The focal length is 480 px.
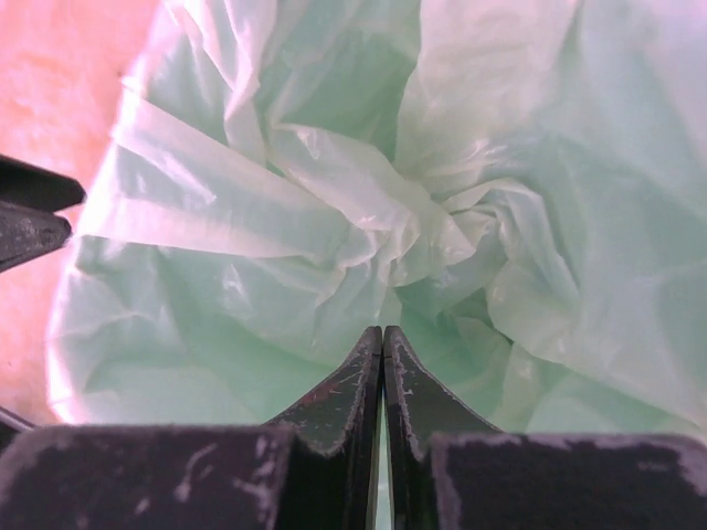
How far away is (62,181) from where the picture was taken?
247 millimetres

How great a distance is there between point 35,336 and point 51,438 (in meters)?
0.60

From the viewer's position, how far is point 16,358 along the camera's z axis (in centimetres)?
55.1

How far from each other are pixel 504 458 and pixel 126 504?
0.02 m

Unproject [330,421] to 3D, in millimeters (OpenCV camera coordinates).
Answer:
(-4, 26, 78)

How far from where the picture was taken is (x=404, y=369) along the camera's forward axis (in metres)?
0.11

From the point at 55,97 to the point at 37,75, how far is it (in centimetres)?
3.0

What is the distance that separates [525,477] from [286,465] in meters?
0.02

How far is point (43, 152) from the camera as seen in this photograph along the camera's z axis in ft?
1.64

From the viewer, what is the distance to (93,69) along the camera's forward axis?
46.8 centimetres

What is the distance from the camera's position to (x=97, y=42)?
1.519ft

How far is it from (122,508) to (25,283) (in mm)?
600

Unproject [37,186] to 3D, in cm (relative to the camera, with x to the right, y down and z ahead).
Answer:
(-15.3, -3.8, 24.4)

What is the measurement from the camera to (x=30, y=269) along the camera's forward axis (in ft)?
1.73

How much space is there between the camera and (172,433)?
3.4cm

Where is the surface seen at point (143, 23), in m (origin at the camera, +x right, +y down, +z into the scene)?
(-0.188, -0.217, 0.445)

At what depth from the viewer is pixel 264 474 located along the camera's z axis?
0.104ft
